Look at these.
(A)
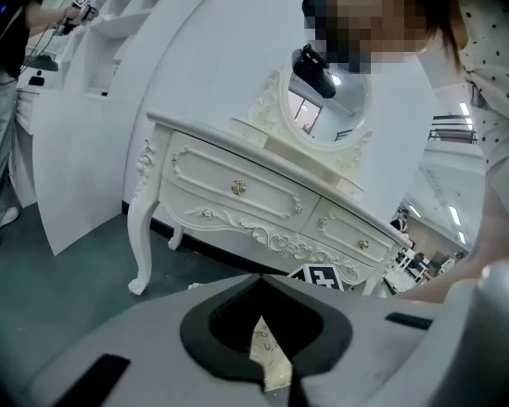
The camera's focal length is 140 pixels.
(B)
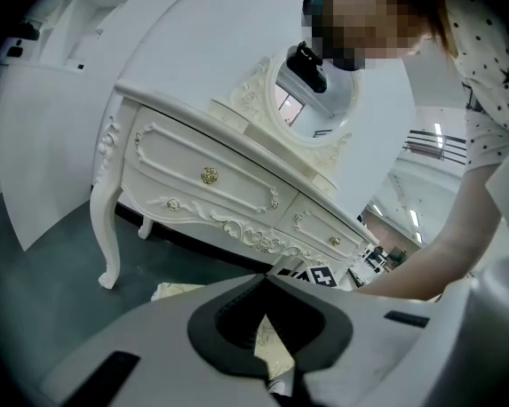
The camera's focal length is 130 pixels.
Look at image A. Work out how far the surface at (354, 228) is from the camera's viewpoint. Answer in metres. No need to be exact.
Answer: The image puts the surface at (354, 228) at a depth of 0.35 metres.
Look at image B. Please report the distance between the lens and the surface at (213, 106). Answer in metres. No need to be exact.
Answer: The surface at (213, 106) appears at a camera distance of 0.43 metres.
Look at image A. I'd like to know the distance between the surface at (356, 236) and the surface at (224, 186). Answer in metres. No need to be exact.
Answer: The surface at (356, 236) and the surface at (224, 186) are 0.40 metres apart.
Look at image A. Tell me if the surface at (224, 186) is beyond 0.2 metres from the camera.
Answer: Yes.
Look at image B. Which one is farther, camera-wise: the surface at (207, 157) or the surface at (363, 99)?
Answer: Between the surface at (363, 99) and the surface at (207, 157), the one that lies farther from the camera is the surface at (363, 99).
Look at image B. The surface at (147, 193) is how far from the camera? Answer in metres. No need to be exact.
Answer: Relative to the camera, the surface at (147, 193) sits at a depth of 0.25 metres.
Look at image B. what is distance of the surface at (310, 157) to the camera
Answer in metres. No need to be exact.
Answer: The depth at the surface at (310, 157) is 0.67 metres.
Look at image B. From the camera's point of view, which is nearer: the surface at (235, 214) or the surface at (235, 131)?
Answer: Depth-wise, of the surface at (235, 214) and the surface at (235, 131), the nearer is the surface at (235, 131).
